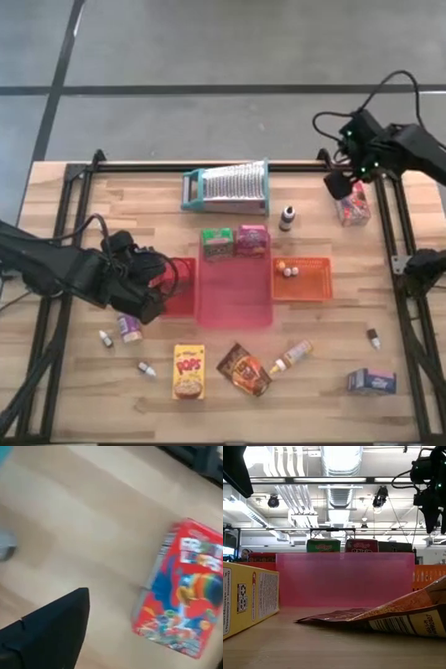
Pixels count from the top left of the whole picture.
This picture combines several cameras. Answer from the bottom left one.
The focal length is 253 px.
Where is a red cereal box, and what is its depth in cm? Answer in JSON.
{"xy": [188, 587], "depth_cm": 24.4}
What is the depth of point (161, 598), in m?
0.241
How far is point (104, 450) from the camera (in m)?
0.275
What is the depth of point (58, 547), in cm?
27.2
